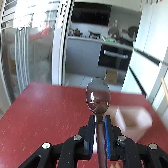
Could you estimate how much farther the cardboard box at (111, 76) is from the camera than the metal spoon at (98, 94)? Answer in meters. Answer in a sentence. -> Relative to the metal spoon at (98, 94), the cardboard box at (111, 76) is further back by 1.728 metres.
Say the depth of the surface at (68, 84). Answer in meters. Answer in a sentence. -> Seen from the camera, the surface at (68, 84) lies at a depth of 1.786 metres.
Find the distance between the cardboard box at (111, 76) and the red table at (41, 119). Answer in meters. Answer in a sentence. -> The straight-line distance between the cardboard box at (111, 76) and the red table at (41, 119) is 1.662 metres.
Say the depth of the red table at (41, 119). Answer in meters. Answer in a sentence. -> The z-distance from the camera to the red table at (41, 119) is 0.361 metres.
